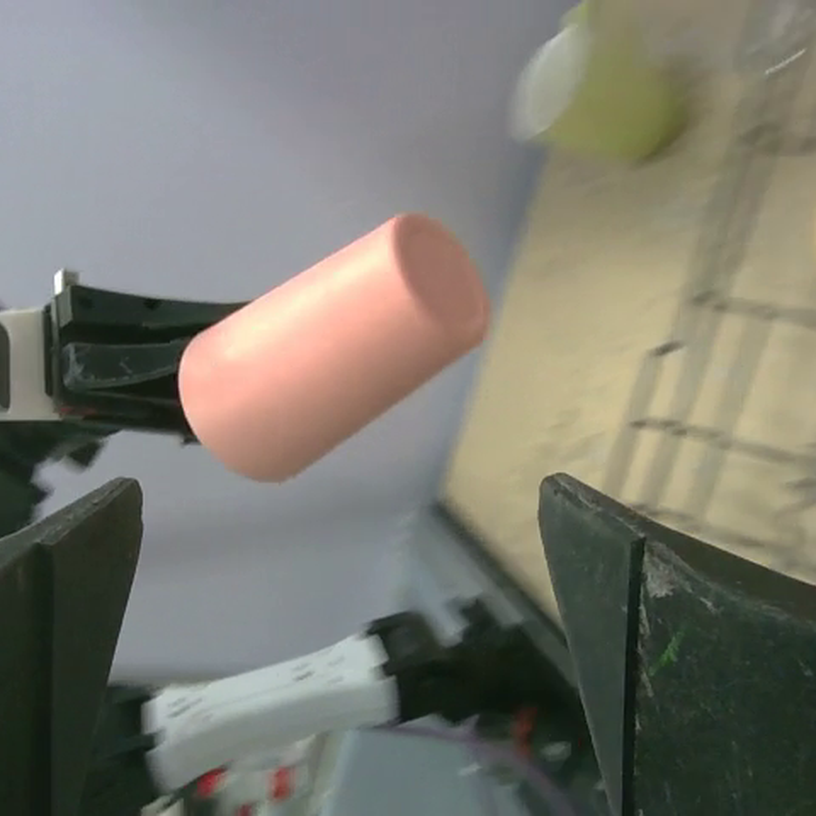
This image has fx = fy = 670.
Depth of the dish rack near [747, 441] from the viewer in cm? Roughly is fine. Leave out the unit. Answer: 45
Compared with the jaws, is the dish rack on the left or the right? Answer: right
